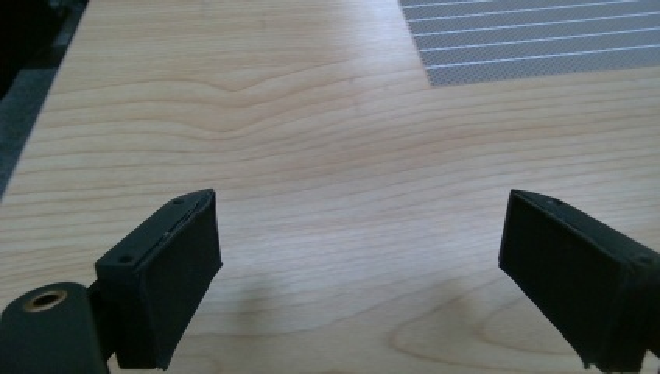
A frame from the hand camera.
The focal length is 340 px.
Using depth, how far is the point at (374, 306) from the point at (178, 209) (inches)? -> 2.8 in
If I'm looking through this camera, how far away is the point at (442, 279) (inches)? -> Depth: 4.6 in.
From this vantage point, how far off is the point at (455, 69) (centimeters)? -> 16.8 cm or so.
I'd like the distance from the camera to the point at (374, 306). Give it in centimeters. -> 11.3 cm.
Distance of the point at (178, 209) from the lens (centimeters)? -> Looks like 8.1 cm.
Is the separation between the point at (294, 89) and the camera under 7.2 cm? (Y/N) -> N.
